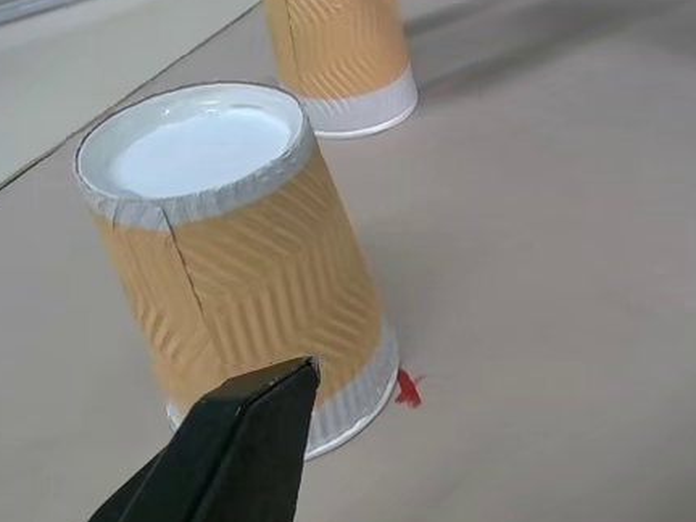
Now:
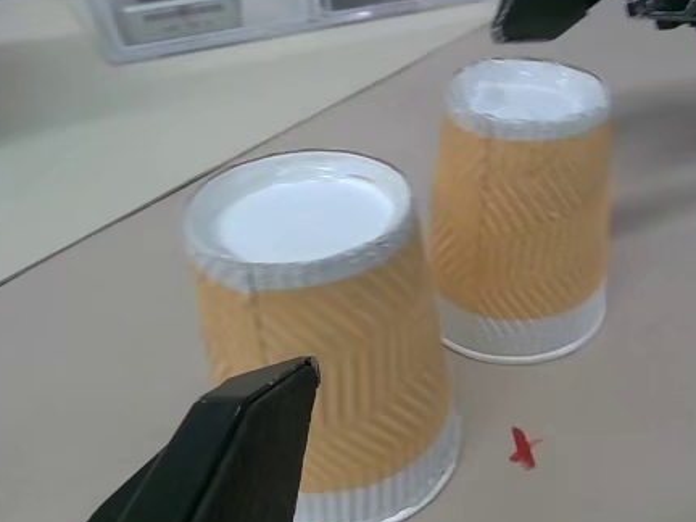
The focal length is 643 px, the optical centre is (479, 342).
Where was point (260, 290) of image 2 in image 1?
[177, 224]
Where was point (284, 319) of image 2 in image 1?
[207, 251]
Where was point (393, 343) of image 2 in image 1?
[317, 258]
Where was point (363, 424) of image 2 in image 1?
[305, 342]
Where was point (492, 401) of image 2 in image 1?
[418, 307]
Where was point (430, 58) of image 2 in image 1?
out of view
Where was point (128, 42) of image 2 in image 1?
out of view
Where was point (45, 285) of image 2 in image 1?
out of view
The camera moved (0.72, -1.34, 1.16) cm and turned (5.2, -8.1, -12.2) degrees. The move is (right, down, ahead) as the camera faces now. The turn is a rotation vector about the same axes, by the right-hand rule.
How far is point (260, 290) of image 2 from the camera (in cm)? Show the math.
In image 1: (177, 224)
Lens distortion: small
Corrected for the turn = (177, 224) rotated by (-5.2, 8.1, 12.2) degrees = (308, 240)
Shift in y = 240 - 290 = -50 px
Pixels from centre = 240 - 342 = -102 px
Depth = (focal length * move down - pixels from centre * move ahead) / shift = (643 * (-1.34) - (-102) * 1.16) / (-50) = (-861.62 - (-118.32)) / (-50) = -743.3 / (-50) = 14.9 cm
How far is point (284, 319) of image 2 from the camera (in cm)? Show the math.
In image 1: (207, 251)
Lens distortion: small
Corrected for the turn = (207, 251) rotated by (-5.2, 8.1, 12.2) degrees = (328, 270)
Shift in y = 270 - 319 = -49 px
Pixels from centre = 270 - 342 = -72 px
Depth = (focal length * move down - pixels from centre * move ahead) / shift = (643 * (-1.34) - (-72) * 1.16) / (-49) = (-861.62 - (-83.52)) / (-49) = -778.1 / (-49) = 15.9 cm
